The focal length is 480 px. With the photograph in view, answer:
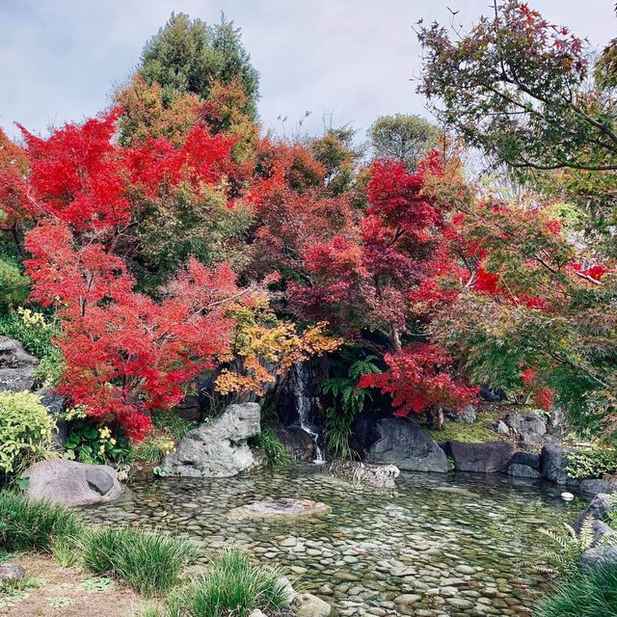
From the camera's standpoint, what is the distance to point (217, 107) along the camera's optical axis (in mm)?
20641

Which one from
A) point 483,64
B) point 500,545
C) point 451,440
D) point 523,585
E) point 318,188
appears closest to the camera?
point 483,64

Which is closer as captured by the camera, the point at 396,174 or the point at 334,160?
the point at 396,174

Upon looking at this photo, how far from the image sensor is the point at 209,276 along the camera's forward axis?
11086 mm

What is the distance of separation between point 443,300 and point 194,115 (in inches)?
528

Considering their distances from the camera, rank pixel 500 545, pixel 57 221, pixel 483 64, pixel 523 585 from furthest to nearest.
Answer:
1. pixel 57 221
2. pixel 500 545
3. pixel 523 585
4. pixel 483 64

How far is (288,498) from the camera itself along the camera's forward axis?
884 centimetres

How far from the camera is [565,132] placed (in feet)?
14.6

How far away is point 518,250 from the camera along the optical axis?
18.9 feet

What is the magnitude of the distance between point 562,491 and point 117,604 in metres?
10.0

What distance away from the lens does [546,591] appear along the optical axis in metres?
5.44

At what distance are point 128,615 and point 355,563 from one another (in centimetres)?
302

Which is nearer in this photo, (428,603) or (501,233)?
(428,603)

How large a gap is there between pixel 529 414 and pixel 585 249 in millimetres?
10188

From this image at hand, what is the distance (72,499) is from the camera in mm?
7625

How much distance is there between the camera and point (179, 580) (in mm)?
4789

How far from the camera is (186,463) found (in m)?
10.4

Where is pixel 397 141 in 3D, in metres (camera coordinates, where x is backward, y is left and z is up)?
(-26.11, -4.85, 9.09)

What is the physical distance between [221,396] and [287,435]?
82.8 inches

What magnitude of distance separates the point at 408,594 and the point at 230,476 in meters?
5.96

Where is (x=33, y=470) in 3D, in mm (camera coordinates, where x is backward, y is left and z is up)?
(-7547, 4324, -2552)

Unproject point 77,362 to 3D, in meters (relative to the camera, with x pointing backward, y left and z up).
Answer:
(-8.46, 4.07, -0.94)

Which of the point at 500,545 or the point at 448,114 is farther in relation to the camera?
the point at 500,545
